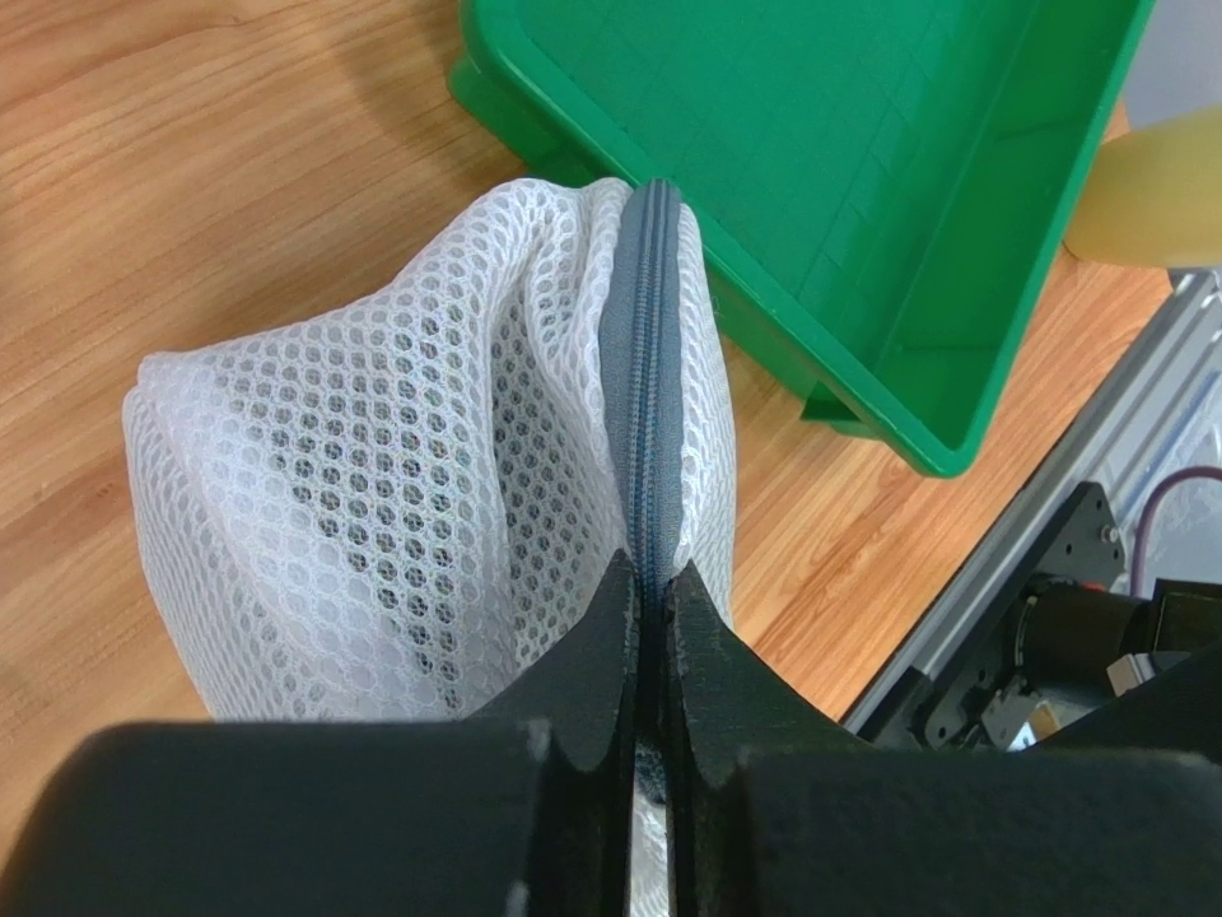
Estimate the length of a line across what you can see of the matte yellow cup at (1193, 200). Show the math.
Actual size ≈ 7.4 cm
Endpoints: (1185, 115), (1200, 265)
Apparent size = √((1200 - 1185)² + (265 - 115)²) = 151 px
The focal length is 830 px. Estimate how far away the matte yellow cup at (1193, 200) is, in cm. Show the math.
Distance from the camera = focal length × actual size / apparent size = 830 × 7.4 / 151 = 40.7 cm
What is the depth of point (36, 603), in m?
0.21
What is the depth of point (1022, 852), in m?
0.03
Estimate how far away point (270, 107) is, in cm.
23.3
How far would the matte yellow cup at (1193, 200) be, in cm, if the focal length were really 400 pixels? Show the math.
Distance from the camera = focal length × actual size / apparent size = 400 × 7.4 / 151 = 19.6 cm
